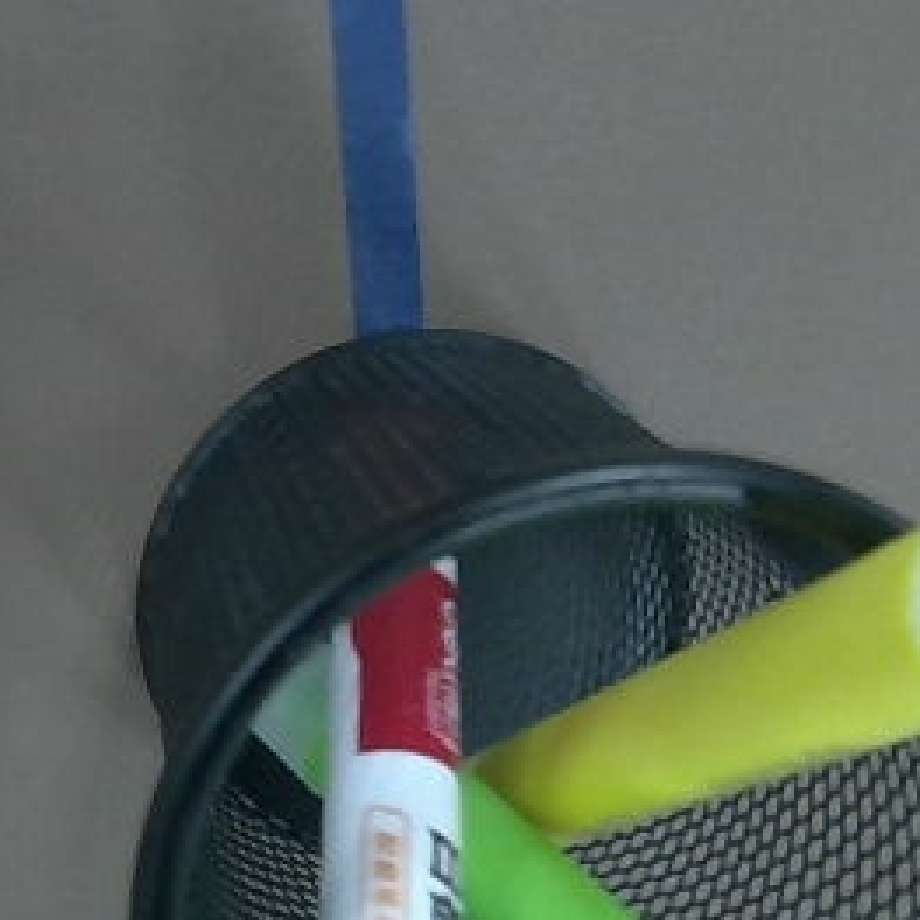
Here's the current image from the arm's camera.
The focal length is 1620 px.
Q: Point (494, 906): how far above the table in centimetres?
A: 7.2 centimetres.
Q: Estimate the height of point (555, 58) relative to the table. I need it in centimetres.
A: 0.0 centimetres.
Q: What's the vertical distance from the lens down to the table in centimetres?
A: 22.5 centimetres.
